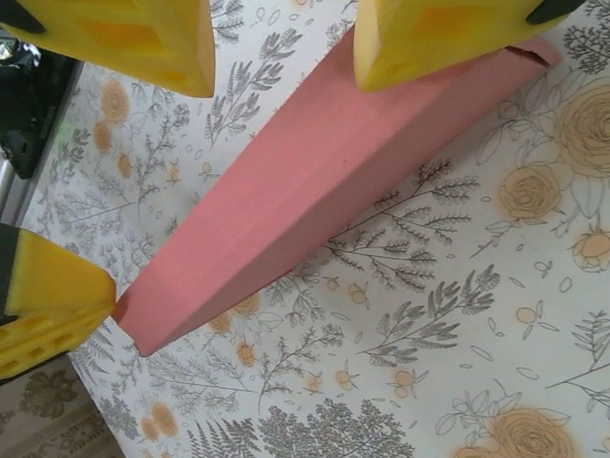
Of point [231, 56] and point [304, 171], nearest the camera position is point [304, 171].
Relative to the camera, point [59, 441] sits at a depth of fifty-five centimetres.
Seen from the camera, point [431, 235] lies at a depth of twenty-five centimetres.
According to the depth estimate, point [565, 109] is twenty centimetres from the camera.
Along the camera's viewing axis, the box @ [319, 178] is thirteen centimetres out.
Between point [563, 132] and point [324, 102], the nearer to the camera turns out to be point [324, 102].
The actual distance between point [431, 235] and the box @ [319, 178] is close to thirteen centimetres.
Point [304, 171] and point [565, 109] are fourteen centimetres apart.
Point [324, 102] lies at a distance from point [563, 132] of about fourteen centimetres.
